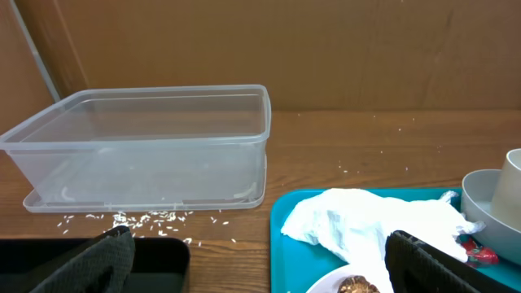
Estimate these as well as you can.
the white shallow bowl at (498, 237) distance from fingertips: 0.283 m
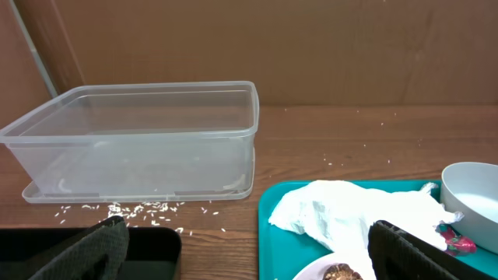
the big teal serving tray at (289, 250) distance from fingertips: 0.197 m
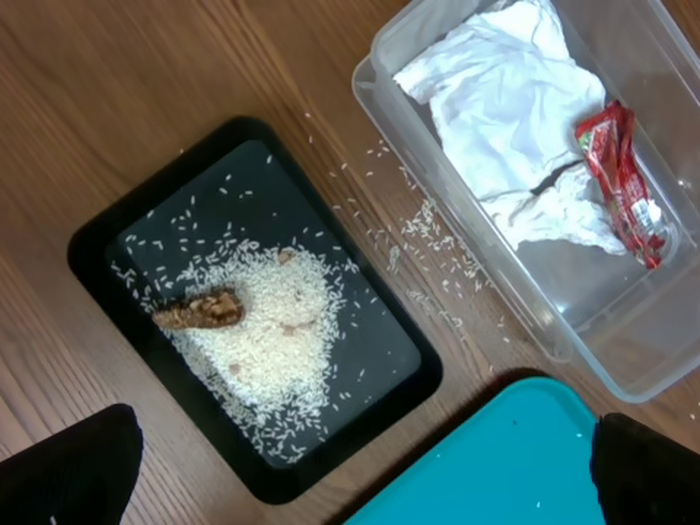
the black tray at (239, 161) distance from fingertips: 0.341 m
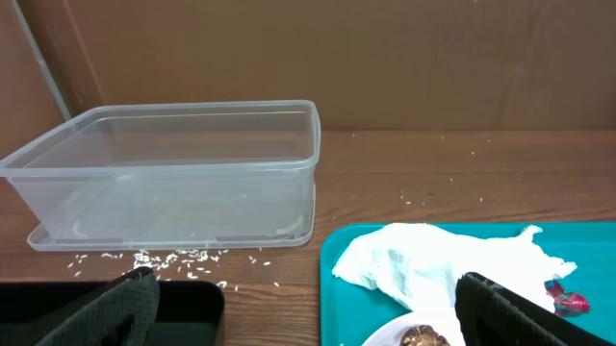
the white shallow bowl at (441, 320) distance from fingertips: 0.193 m
